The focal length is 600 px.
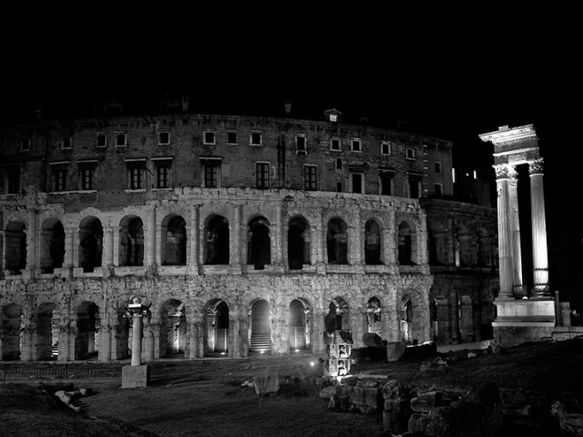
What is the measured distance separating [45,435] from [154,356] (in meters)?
22.3

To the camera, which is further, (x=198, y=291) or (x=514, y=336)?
(x=198, y=291)

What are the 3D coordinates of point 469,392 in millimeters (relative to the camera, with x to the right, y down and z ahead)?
(4103, 4023, 13722)

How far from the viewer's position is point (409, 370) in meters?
22.7

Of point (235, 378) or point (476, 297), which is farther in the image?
point (476, 297)

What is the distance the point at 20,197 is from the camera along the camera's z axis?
3769 cm

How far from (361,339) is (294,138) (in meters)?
13.4

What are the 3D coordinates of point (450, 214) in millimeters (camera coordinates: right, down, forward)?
(11512, -312, 43097)

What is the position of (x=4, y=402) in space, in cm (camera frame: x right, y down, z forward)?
(-848, 544, 1773)

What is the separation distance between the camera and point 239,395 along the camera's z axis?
20505 millimetres

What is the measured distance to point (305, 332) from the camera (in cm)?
4046

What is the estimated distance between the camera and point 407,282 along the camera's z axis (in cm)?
3976

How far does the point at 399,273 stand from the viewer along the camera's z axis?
3949cm

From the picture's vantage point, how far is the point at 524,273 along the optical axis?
58.0m

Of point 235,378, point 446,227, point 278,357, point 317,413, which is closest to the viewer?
point 317,413

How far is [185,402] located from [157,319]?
16.4 meters

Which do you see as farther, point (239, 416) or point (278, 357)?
point (278, 357)

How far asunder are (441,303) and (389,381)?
27260 mm

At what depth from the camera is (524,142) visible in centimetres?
2983

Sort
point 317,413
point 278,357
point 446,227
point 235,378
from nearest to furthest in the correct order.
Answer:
point 317,413, point 235,378, point 278,357, point 446,227

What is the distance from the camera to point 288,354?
35.6 m

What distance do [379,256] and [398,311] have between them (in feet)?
14.9

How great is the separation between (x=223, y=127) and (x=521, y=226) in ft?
126
